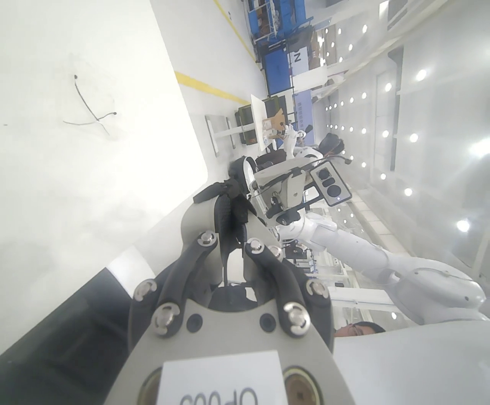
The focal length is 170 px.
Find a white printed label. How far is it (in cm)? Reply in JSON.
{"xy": [247, 379], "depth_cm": 4.5}
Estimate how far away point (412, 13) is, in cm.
371.8
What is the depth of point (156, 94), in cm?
45.7
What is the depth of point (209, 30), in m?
2.44
